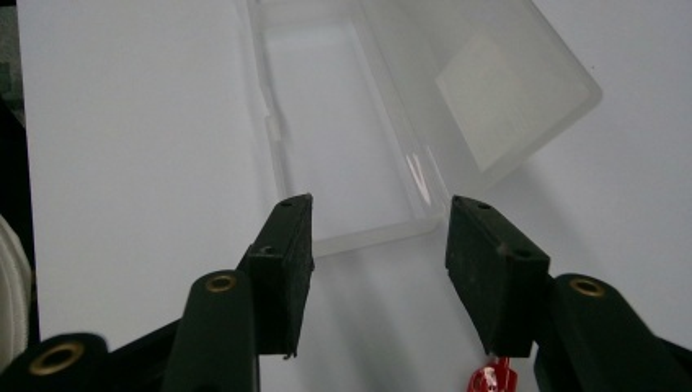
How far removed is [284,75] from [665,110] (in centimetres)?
23.2

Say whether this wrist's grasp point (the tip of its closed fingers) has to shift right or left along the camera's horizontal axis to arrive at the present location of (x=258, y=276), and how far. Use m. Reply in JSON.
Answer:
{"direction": "left", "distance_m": 0.027}

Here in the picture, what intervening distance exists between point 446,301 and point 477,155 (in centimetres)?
6.5

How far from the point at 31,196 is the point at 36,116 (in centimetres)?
5.7

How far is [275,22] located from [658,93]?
0.25m

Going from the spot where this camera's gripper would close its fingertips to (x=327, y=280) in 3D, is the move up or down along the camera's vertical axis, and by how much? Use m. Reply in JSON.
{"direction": "down", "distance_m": 0.032}

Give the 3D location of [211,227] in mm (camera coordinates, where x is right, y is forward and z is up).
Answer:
(-66, 174, -16)

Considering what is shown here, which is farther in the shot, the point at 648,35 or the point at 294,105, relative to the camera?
the point at 648,35

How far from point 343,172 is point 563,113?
0.345 feet

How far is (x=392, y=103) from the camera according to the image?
21.3 centimetres

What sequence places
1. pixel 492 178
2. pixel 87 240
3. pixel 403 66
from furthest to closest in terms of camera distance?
pixel 403 66 > pixel 87 240 > pixel 492 178

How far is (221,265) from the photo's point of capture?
0.17 m

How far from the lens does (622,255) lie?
16.8cm

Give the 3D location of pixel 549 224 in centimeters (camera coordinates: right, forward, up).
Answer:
(10.1, 17.6, -1.4)

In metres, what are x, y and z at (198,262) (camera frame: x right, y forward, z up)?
(-0.069, 0.166, -0.031)

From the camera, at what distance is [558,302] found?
0.211 ft

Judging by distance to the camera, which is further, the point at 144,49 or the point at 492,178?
the point at 144,49

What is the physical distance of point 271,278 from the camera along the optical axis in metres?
0.07

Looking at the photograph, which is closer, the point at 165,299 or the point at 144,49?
the point at 165,299

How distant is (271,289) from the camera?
7.3 centimetres

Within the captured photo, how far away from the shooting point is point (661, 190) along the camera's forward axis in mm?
185

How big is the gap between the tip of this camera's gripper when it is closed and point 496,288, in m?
0.05

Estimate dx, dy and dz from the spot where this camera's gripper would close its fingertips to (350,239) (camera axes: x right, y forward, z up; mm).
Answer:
(-7, 59, -14)

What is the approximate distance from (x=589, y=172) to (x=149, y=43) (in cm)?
28.3

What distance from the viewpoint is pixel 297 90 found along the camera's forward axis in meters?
0.22

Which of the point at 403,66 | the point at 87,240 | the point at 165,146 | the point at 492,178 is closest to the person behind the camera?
the point at 492,178

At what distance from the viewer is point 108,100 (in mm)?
214
